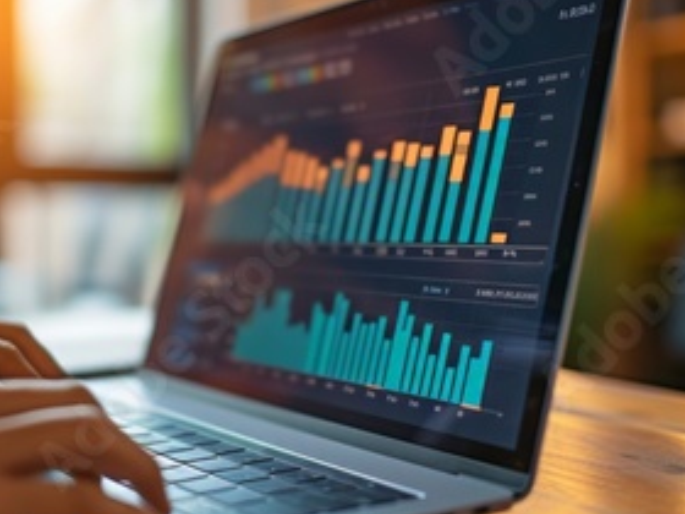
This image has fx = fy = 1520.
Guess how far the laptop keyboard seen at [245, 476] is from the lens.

90.7 cm

